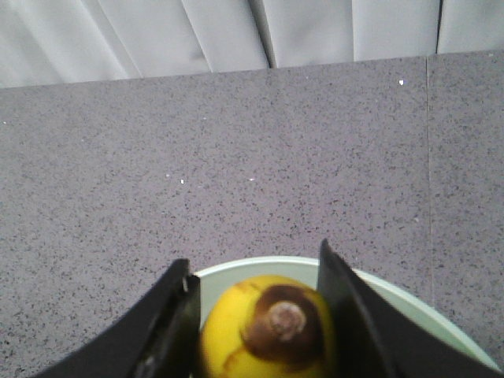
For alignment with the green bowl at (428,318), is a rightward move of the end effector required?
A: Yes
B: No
A
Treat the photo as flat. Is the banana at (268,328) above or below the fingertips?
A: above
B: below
B
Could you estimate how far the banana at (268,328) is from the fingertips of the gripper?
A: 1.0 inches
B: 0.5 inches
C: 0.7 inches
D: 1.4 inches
D
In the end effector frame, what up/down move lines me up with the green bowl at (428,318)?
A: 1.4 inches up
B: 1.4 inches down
B
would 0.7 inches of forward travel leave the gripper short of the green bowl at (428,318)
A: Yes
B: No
A
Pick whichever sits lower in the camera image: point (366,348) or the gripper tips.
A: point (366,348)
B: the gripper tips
A
